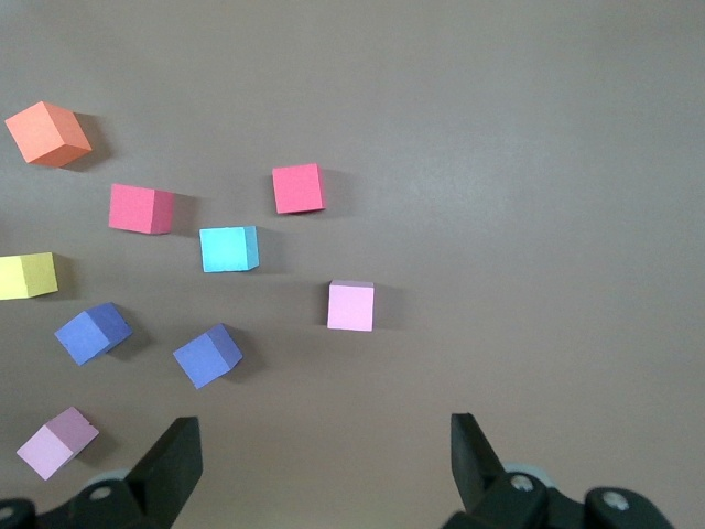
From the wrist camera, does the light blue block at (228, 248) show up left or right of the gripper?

Pretty sure it's left.

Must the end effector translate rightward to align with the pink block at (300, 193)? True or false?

False.

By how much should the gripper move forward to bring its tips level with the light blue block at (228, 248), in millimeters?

Estimated 418 mm.

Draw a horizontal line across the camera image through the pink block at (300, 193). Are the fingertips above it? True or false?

False.

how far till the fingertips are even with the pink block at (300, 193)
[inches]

Around 16.3 in forward.

